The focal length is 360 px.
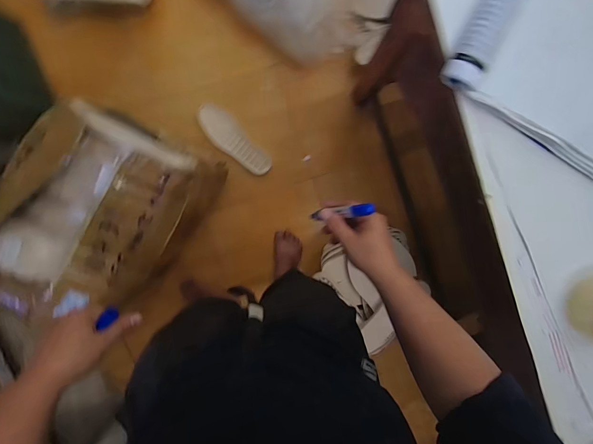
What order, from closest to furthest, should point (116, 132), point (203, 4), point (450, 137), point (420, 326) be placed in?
point (420, 326) < point (450, 137) < point (116, 132) < point (203, 4)

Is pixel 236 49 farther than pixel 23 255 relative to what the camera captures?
Yes

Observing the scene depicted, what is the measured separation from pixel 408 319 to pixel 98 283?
68.7 centimetres

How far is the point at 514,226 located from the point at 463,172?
0.381 ft

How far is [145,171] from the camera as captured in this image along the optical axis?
0.803 meters

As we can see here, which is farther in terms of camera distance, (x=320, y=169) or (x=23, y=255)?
(x=320, y=169)

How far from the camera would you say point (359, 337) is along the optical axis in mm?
602

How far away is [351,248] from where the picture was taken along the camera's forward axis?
480 mm

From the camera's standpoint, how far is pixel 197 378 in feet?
1.672

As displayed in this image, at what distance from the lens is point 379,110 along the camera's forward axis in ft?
3.476

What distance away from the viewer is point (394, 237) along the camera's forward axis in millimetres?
1034

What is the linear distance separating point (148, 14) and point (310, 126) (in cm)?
58.6

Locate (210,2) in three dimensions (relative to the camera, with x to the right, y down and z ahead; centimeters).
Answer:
(-24.7, -64.7, 108.3)

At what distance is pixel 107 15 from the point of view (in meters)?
1.148

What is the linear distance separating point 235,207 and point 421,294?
88.4cm

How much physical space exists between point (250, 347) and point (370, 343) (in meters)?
0.585

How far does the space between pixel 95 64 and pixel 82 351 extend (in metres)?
1.058

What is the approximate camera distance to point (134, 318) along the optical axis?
0.517 m

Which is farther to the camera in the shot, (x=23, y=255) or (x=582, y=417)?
(x=23, y=255)

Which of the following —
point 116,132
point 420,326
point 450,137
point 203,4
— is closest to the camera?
point 420,326

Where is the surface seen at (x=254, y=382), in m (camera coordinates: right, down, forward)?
(-0.057, 0.232, 0.525)

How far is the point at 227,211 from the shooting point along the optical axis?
4.032 ft

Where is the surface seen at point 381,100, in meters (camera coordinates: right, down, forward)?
(0.257, -0.362, 1.031)
